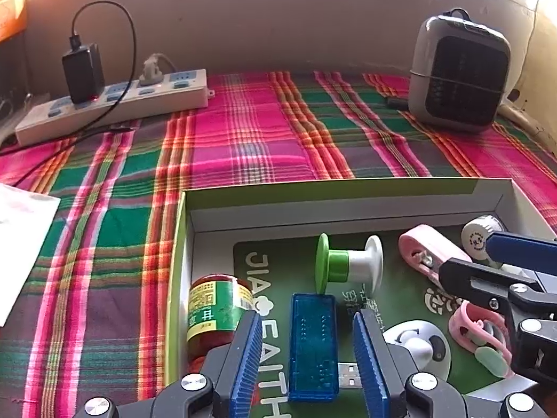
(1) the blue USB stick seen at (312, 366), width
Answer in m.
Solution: Approximately 0.022 metres.
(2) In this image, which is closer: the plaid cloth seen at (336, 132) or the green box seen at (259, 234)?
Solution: Looks like the green box.
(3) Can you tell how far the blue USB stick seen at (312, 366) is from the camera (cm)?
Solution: Estimated at 13.6 centimetres.
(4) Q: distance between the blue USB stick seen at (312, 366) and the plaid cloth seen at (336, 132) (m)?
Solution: Close to 0.238 metres.
